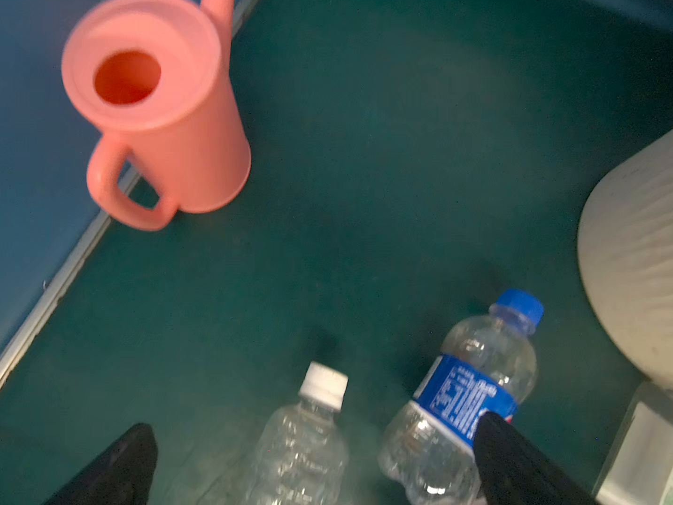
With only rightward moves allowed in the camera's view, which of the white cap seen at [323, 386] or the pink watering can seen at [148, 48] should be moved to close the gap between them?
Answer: the pink watering can
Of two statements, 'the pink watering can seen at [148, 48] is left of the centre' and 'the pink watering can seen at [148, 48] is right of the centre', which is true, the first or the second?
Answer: the first
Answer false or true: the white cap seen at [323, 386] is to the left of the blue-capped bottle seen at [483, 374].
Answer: true
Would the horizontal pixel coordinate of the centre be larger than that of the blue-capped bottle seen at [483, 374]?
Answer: no
